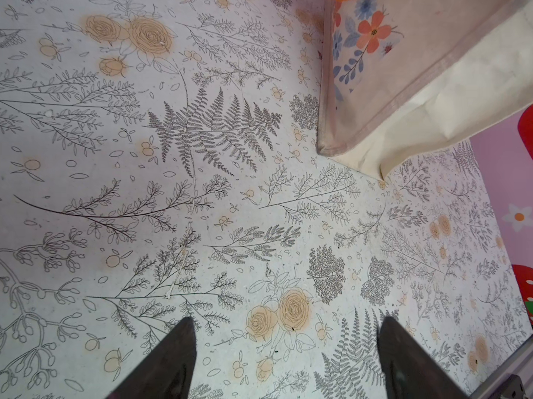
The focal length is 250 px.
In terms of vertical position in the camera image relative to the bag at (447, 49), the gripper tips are further down.
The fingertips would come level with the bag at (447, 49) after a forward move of 7.5 in.
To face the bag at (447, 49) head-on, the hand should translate 5.5 in right and 3.5 in up.
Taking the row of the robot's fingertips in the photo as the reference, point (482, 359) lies below it.
